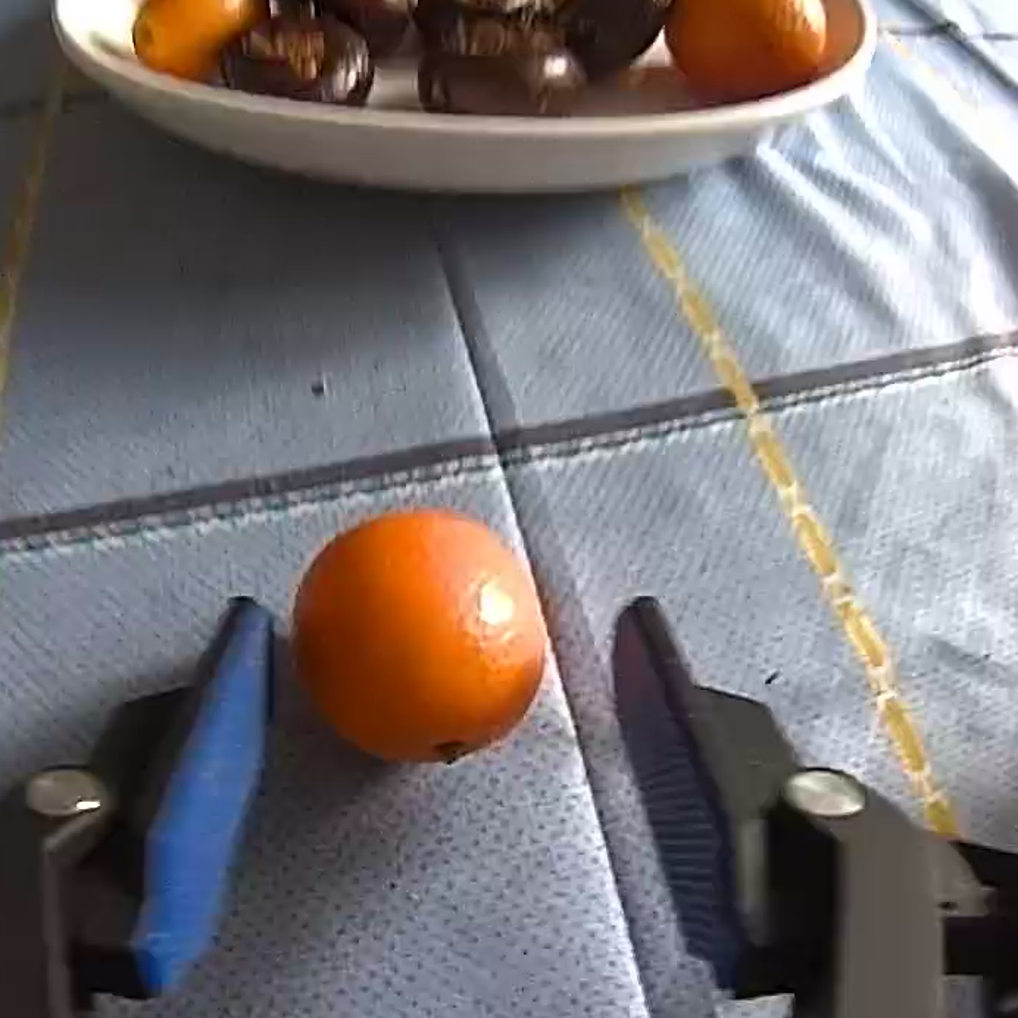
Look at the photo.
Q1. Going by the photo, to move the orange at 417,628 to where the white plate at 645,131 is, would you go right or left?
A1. right

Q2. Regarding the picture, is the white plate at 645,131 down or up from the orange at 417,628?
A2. up

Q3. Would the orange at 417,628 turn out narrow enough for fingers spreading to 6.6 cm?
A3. yes

